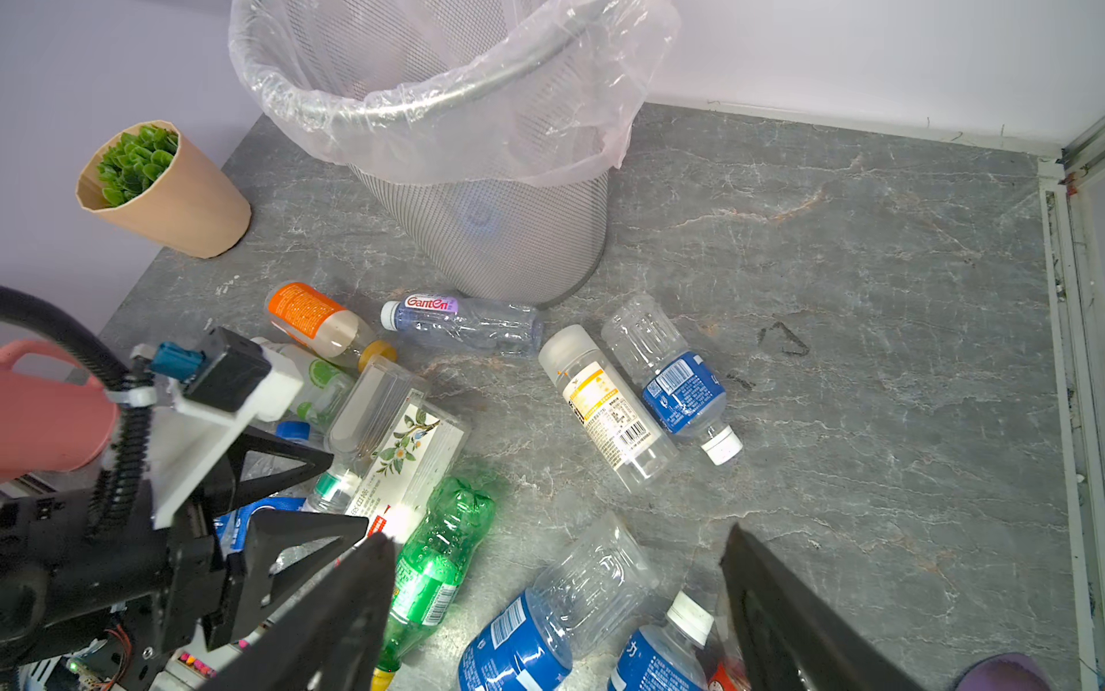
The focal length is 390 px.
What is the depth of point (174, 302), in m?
0.55
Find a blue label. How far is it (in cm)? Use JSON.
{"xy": [685, 387], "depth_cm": 34.4}
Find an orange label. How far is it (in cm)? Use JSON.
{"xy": [301, 306], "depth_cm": 43.9}
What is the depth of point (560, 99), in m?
0.23
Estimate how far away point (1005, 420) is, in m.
0.35
